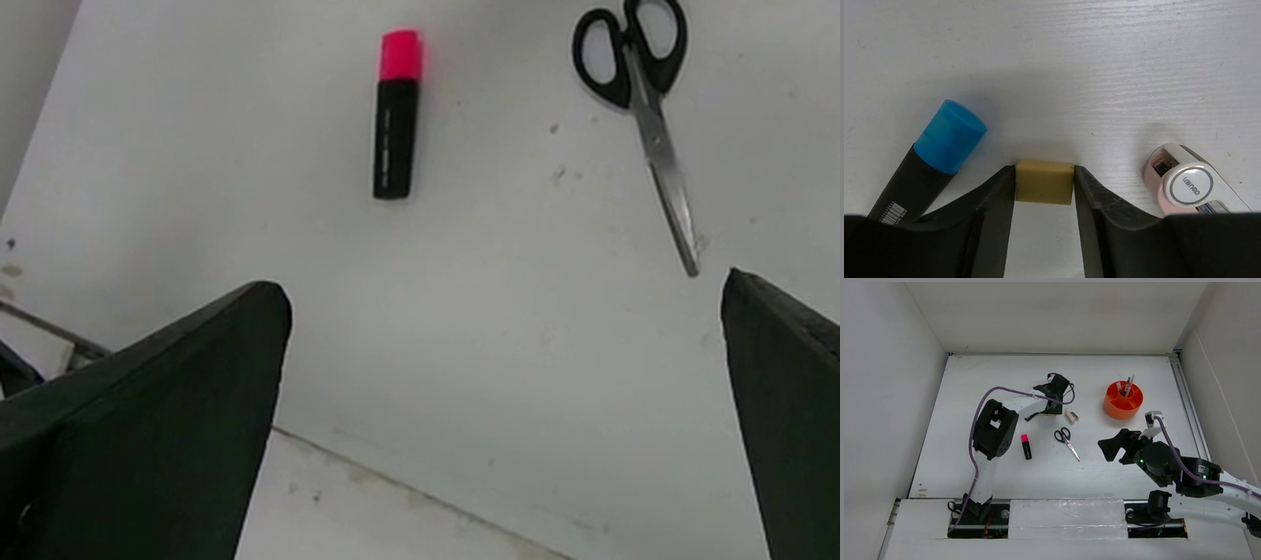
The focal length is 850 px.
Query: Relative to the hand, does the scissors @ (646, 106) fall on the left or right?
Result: right
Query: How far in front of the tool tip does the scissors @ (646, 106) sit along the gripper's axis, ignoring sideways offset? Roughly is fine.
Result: 229 mm
